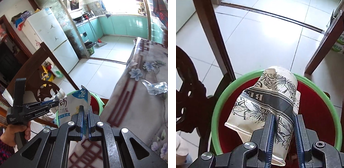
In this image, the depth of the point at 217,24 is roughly 12 inches.
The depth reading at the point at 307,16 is 54 inches.
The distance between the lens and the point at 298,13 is 54 inches.
